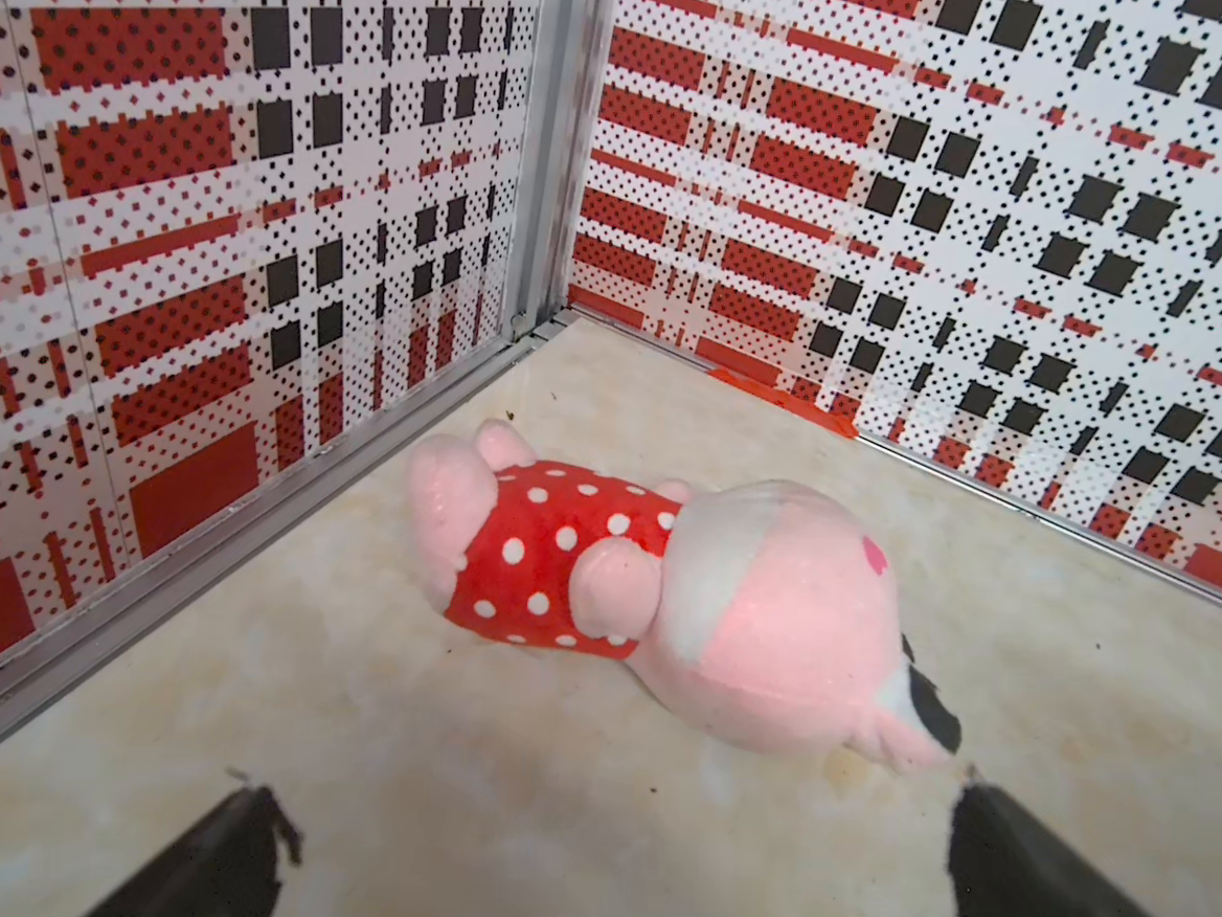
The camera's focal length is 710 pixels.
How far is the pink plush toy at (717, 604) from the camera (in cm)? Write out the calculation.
Actual span: about 17.0 cm
Endpoints: (416, 541), (905, 644)
Apparent span = sqrt((905 - 416)^2 + (644 - 541)^2) = 500 px
Depth = focal length * actual span / apparent span = 710 * 17.0 / 500 = 24.1 cm
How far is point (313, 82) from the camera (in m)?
0.318
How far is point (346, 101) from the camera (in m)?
0.340
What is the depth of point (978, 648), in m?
0.347
